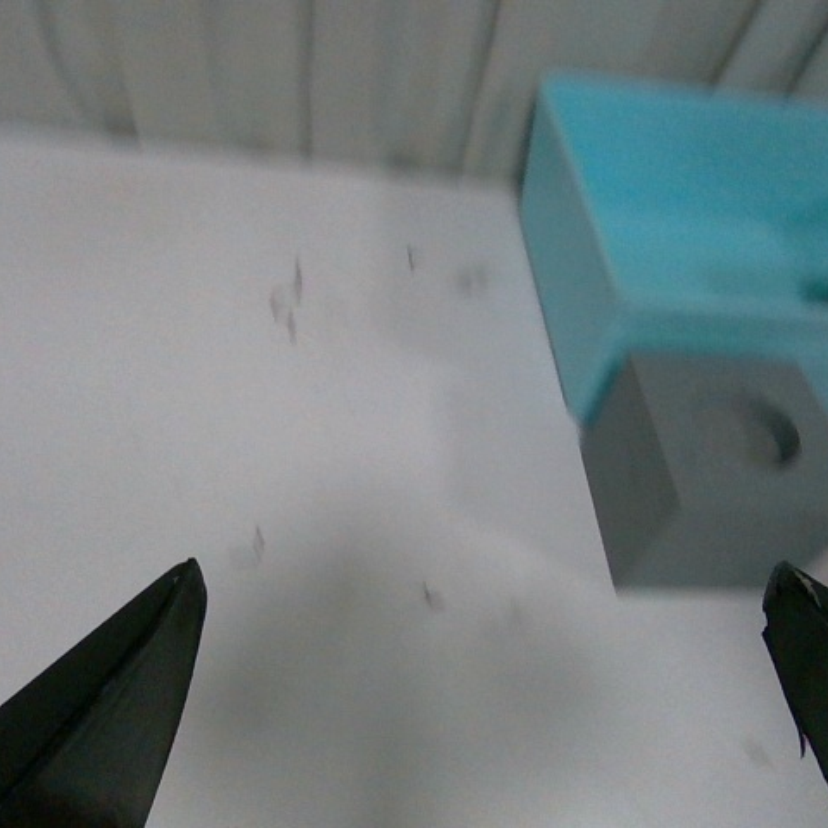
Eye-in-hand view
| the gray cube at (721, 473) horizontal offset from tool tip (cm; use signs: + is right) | +12.6 |
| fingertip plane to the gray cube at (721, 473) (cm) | 16.7 |
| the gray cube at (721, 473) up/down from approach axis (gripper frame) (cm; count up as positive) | -9.6 |
